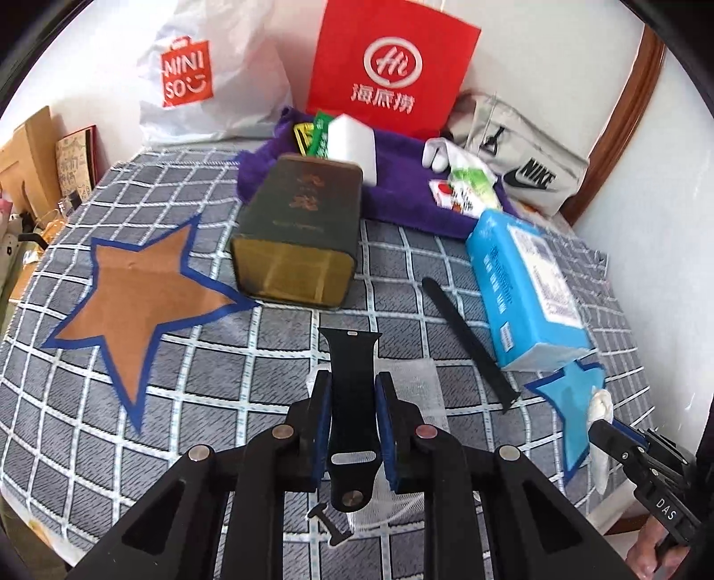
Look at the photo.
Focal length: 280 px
> how far away is pixel <199, 181> from the camera in this shot
around 25.9cm
> How long would a straight line from pixel <212, 385> to pixel <516, 336> be?
around 22.4cm
> How much distance separates the camera from pixel <480, 470>?
around 6.5cm
> Between pixel <350, 439> and pixel <171, 135>, what's closest to the camera?
pixel <350, 439>
> Quick sanity check: pixel <516, 336> more than 40cm out from the camera?
no
> What's the distance to pixel <379, 418> from the camera position?
around 10.0cm
> Please tell me the depth of pixel <212, 385> as seen from the camera.
around 15.2cm
> how far apart pixel <199, 181> and pixel <480, 470>
around 35.2cm
